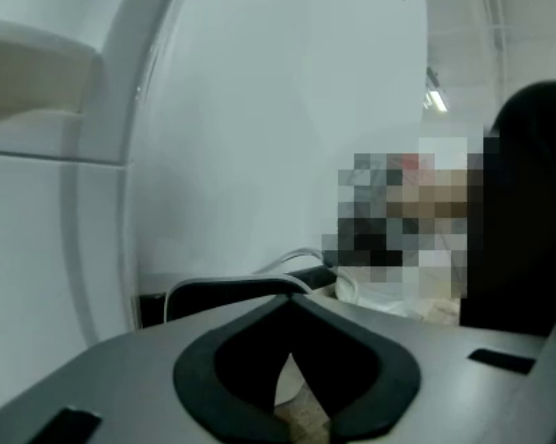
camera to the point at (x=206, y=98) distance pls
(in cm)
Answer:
Approx. 33.6 centimetres.
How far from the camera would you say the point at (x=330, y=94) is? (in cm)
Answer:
Approx. 49.1 centimetres.
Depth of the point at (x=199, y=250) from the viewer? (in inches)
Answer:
Approx. 17.1 inches.
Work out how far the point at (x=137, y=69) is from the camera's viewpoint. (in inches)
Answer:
Approx. 3.3 inches.
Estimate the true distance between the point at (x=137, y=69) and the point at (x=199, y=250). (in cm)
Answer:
Approx. 39.3 centimetres.
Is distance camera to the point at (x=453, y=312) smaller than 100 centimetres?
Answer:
Yes.
